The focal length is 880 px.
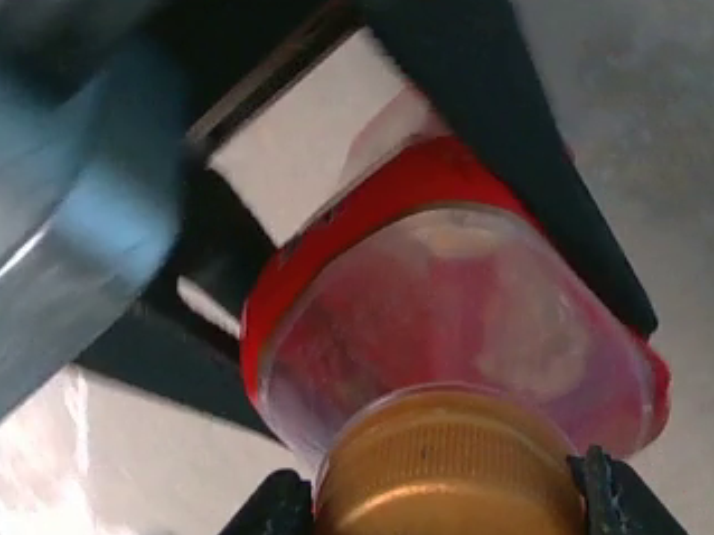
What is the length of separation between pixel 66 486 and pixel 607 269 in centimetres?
26.8

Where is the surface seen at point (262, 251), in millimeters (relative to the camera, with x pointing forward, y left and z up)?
(174, 18, 3)

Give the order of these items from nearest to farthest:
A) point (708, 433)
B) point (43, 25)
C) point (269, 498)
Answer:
point (43, 25) → point (269, 498) → point (708, 433)

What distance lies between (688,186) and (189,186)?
0.238m

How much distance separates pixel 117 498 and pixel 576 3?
26.4 centimetres

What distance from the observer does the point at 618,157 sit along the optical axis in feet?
1.126

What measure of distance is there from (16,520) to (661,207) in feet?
0.894

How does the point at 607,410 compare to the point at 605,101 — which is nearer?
the point at 607,410

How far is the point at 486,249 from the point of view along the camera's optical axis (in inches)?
4.58

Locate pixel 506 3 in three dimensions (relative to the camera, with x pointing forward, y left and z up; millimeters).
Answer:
(114, -20, 35)

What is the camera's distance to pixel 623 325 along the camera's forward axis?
0.129 m

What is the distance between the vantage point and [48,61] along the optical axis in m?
0.067

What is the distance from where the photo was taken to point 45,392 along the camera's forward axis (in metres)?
0.344

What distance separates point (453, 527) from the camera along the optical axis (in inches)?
3.19

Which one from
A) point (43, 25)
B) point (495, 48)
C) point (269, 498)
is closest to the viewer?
point (43, 25)

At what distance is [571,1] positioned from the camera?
35.0 cm

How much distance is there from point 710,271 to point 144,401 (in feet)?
0.737

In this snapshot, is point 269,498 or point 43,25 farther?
point 269,498

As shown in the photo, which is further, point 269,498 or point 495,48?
point 495,48

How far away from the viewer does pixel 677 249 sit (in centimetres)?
33.9

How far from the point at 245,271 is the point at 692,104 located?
248 mm

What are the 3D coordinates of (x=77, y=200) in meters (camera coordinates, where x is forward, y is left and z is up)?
(0.065, 0.020, 0.005)

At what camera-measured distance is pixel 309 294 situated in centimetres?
12.4
